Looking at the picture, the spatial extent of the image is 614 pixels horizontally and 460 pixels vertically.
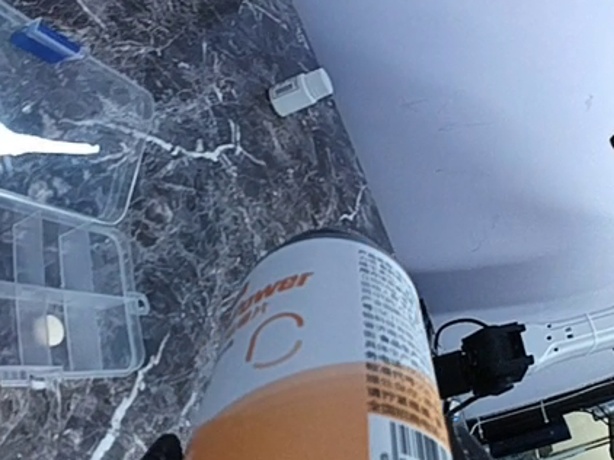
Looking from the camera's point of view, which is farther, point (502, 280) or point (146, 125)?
point (502, 280)

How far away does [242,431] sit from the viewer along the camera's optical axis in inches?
2.84

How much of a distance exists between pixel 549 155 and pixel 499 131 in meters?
0.093

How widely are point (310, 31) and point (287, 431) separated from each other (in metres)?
0.828

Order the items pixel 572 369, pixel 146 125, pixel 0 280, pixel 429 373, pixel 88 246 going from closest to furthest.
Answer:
pixel 429 373, pixel 0 280, pixel 88 246, pixel 146 125, pixel 572 369

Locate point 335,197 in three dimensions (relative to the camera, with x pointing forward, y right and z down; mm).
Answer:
(591, 34, -39)

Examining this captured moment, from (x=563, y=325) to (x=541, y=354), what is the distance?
0.054 metres

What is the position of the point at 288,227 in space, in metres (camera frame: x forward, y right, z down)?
(0.440, -0.016, -0.002)

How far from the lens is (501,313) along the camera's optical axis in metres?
0.842

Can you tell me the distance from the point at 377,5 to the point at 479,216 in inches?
15.51

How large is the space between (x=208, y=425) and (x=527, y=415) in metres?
0.942

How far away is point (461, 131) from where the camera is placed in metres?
0.784

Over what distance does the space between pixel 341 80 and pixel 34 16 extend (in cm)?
65.3

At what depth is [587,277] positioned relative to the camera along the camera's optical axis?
0.779 metres

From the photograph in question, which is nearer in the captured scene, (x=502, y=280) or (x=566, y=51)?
(x=566, y=51)

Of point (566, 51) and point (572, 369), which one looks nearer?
point (566, 51)

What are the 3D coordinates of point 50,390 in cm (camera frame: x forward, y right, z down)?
(17.2, -10.0, 6.5)

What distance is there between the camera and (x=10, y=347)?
0.532 feet

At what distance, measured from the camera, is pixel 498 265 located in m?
0.822

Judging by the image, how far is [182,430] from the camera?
0.771ft

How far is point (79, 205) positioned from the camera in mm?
220

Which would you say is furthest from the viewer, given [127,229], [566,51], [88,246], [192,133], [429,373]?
[566,51]

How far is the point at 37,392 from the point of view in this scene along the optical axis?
166 mm
